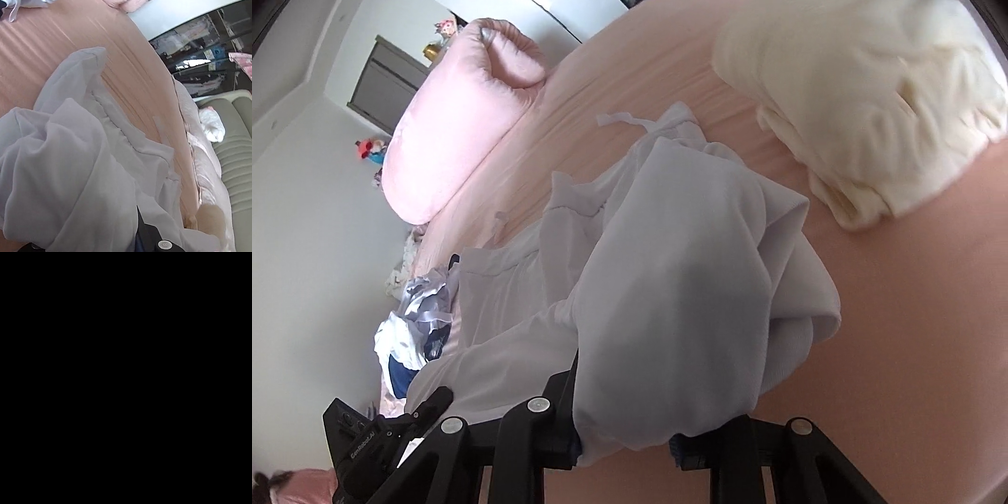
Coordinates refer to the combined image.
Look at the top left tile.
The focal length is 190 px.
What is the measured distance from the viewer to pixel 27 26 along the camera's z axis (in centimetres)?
19.7

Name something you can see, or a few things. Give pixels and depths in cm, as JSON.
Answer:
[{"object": "grey bench", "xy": [251, 183], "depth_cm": 87.4}, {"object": "pale grey-white garment", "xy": [70, 162], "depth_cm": 7.2}]

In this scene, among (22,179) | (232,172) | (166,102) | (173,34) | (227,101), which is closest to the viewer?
(22,179)

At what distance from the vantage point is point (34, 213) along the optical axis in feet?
0.20

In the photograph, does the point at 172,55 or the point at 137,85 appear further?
the point at 172,55

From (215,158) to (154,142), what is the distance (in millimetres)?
882

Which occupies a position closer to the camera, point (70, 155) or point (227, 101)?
point (70, 155)

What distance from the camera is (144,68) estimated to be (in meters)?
0.64

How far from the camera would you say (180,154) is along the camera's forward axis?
579 millimetres

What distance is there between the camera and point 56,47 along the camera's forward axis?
23.3cm

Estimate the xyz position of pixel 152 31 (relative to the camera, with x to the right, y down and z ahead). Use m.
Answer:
(0.321, -1.078, 1.888)

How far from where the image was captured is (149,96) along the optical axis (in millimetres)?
525

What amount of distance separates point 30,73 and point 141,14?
6.525ft

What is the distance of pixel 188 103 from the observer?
1147mm

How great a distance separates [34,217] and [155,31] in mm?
2178

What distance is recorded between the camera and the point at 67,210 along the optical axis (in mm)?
67

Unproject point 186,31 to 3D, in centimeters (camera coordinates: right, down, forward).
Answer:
(70.8, -110.2, 185.5)

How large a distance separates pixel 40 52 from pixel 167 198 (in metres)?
0.26
